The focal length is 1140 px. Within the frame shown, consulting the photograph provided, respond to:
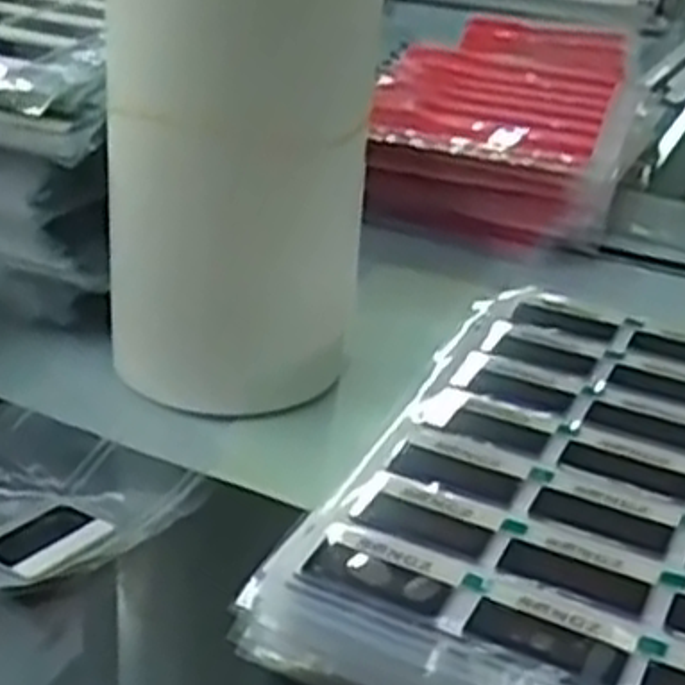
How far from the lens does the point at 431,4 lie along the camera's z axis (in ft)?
5.194

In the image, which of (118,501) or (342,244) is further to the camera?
(342,244)

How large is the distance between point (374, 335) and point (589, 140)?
0.806ft

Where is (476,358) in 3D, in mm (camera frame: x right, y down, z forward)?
(66, 9, 589)

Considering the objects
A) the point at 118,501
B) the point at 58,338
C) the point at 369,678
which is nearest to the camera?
the point at 369,678

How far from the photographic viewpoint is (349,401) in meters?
0.648

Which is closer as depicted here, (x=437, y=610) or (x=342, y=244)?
(x=437, y=610)

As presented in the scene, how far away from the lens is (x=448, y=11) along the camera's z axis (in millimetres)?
1594

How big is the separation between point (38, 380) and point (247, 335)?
0.118 meters

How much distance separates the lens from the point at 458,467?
49.6 centimetres

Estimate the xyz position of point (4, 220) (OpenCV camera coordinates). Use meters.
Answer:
(-0.189, -0.068, 0.630)

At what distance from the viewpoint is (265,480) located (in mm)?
550

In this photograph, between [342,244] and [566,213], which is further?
[566,213]

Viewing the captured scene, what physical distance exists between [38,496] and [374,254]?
1.265ft

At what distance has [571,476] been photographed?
1.634 feet

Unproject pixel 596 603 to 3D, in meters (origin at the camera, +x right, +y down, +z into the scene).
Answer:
(0.092, 0.096, 0.428)

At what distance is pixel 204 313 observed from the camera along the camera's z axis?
60.3 cm

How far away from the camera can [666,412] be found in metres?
0.561

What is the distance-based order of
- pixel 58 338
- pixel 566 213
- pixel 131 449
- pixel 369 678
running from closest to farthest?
pixel 369 678 → pixel 131 449 → pixel 58 338 → pixel 566 213

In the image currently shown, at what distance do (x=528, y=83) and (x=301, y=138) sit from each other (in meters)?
0.413

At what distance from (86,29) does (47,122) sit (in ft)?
0.221

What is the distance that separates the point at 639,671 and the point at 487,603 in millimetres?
55

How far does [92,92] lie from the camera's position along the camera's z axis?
595 millimetres
